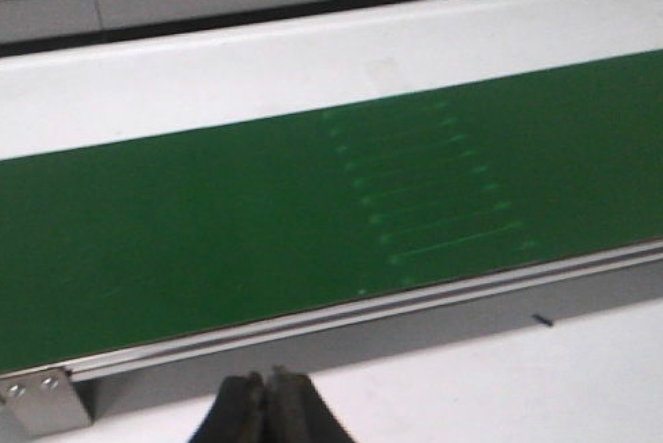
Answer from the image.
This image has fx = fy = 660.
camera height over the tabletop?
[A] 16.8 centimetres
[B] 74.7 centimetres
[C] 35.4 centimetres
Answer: [C] 35.4 centimetres
